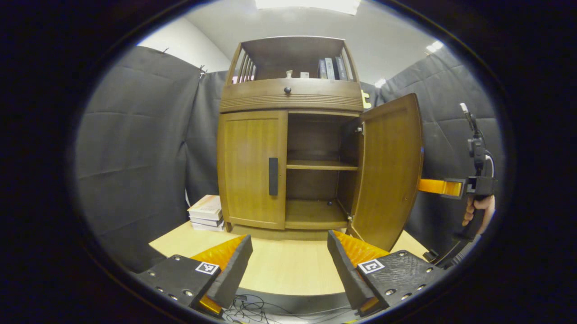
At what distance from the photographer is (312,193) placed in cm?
92.4

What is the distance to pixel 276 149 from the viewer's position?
54.3 cm

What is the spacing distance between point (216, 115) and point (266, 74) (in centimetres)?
59.1

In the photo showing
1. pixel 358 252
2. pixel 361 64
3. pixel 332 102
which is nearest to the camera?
pixel 358 252

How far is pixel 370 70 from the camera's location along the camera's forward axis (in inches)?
38.87

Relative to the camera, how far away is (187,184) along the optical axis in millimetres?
1007

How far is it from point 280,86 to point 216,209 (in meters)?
0.749

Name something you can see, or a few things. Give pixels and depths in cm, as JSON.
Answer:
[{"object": "pale wooden table", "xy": [288, 270], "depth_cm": 39.9}, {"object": "small round knob", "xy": [287, 90], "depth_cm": 49.2}, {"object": "dark upright handle", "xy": [273, 176], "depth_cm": 52.0}, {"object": "shoe cabinet", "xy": [293, 134], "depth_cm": 87.6}]

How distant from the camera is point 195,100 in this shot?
3.371ft

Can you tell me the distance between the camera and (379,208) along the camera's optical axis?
0.368m

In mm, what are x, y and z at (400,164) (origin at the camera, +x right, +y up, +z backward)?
(296, -2, -301)

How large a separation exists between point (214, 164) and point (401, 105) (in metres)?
1.247

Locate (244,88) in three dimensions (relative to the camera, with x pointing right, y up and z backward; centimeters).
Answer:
(-19.6, 37.0, -52.3)

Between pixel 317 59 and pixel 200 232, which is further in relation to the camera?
pixel 317 59

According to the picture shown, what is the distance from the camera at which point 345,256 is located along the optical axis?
0.091 meters

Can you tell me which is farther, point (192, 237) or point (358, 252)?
point (192, 237)

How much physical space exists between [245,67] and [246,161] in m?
0.703

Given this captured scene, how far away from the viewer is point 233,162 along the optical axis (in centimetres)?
56.2
